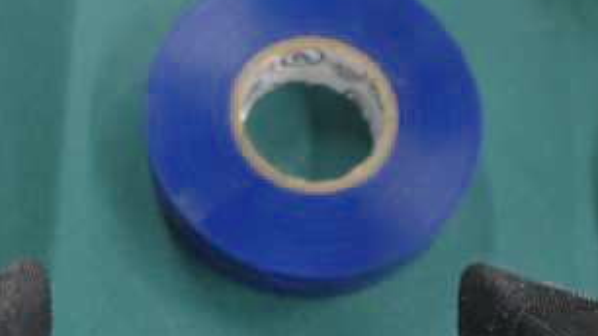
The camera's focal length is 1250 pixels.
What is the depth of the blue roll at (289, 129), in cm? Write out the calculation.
Real size ≈ 7.2 cm
Edge pixels: (149, 129), (481, 129)
Apparent size = 481 − 149 = 332 px
Depth = focal length × real size / apparent size = 1250 × 7.2 / 332 = 27.1 cm
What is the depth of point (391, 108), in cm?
27.2
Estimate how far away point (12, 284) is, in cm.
15.2
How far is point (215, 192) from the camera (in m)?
0.264
